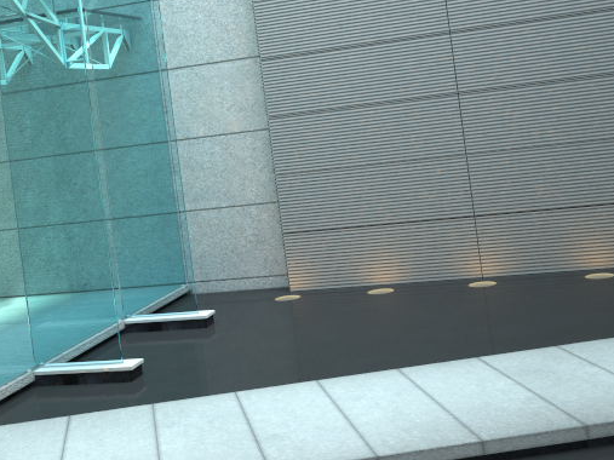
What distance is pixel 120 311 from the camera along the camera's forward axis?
5155 millimetres

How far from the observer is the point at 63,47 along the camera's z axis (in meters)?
4.07

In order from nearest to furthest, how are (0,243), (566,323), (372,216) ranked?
(0,243)
(566,323)
(372,216)

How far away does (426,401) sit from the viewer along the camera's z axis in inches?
128

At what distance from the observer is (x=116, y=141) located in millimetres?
5074

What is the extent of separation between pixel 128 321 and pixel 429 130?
70.2 inches

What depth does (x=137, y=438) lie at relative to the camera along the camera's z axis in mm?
3156

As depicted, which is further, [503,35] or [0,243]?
[503,35]

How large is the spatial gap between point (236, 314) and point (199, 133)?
1.18m

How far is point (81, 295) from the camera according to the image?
4.19m

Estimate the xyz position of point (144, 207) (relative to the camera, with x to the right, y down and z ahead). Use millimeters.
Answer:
(-771, -103, 5089)

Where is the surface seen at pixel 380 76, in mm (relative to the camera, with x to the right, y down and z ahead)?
(380, -787, 5541)

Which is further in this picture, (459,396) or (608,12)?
(608,12)

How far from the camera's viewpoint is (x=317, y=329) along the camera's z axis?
4731mm

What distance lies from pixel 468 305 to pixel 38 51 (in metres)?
2.18

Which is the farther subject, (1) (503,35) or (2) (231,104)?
(2) (231,104)

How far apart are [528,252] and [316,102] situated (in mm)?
1293

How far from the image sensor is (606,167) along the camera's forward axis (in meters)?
5.37

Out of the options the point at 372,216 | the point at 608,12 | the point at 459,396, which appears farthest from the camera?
the point at 372,216

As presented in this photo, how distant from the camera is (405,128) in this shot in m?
5.54

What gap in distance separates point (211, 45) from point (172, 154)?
110 cm

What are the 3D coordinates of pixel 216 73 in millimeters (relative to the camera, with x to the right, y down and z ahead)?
(-501, -868, 5908)

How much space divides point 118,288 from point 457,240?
172 cm
